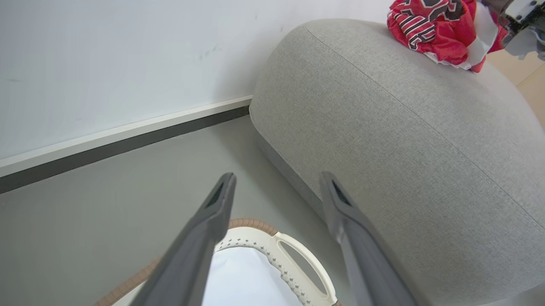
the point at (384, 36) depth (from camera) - 36.5 cm.
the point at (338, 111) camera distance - 32.7 cm.
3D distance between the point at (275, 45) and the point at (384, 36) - 26.5 cm.
